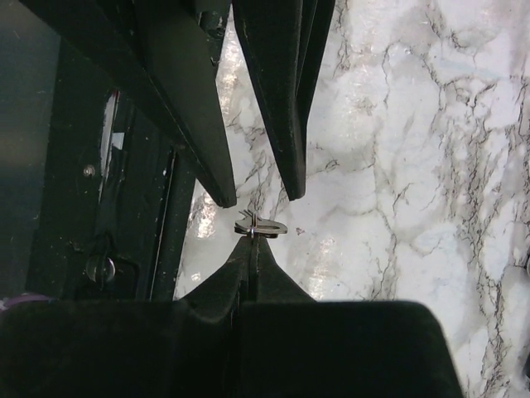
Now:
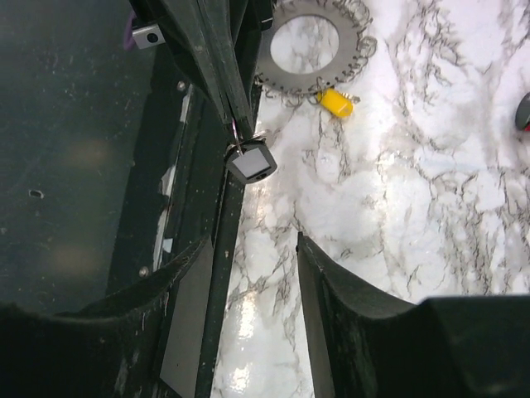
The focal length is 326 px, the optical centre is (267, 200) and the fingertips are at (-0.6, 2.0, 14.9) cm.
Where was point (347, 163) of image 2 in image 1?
[347, 54]
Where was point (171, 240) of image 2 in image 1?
[122, 135]
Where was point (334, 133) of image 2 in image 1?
[336, 11]
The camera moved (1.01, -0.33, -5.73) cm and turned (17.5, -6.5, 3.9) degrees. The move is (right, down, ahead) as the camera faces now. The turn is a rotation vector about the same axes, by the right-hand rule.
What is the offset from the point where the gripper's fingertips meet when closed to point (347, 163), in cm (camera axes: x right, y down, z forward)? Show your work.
Match in image 1: (347, 54)
Lens distortion: small
Without the rotation = (347, 54) rotated by (-17.5, 6.5, -3.9) degrees = (373, 154)
Shift in x = 373 - 347 = 26 px
Pixels from centre = 373 - 267 = 106 px
Depth = (focal length · move right - pixels from centre · move ahead) / shift = (326 · 1.01 - 106 · (-5.73)) / 26 = (329.26 - (-607.38)) / 26 = 936.64 / 26 = 36.0 cm
Right of the camera = (x - centre x) · depth / focal length = (347 - 267) · 36.0 / 326 = 8.8 cm
Down from the camera = (y - centre y) · depth / focal length = (163 - 200) · 36.0 / 326 = -4.1 cm
From the fingertips = (right, down, depth) - fingertips = (8.8, -4.1, 36.0) - (-0.6, 2.0, 14.9) = (9.4, -6.1, 21.1) cm
Between the fingers? no
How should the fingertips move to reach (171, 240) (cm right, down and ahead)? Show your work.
Match in image 1: (122, 135)
Lens distortion: small
Without the rotation = (122, 135) rotated by (-17.5, 6.5, -3.9) degrees = (165, 244)
Shift in x = 165 - 171 = -6 px, too small to triangulate
Depth ≈ 38.8 cm
Right of the camera = (x - centre x) · depth / focal length = (171 - 267) · 38.8 / 326 = -11.4 cm
Down from the camera = (y - centre y) · depth / focal length = (240 - 200) · 38.8 / 326 = 4.8 cm
From the fingertips = (right, down, depth) - fingertips = (-11.4, 4.8, 38.8) - (-0.6, 2.0, 14.9) = (-10.8, 2.8, 23.9) cm
Between the fingers? no
